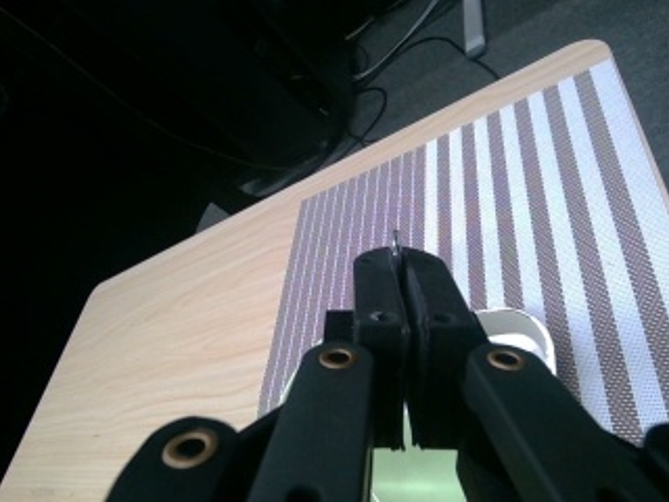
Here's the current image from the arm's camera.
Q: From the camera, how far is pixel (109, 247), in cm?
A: 144.0 centimetres
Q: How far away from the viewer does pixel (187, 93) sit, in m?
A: 1.525 metres
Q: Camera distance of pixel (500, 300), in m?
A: 0.276 metres
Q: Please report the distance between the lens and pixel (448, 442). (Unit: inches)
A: 3.1 inches
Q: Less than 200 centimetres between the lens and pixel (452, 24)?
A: yes
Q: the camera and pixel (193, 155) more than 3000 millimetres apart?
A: no
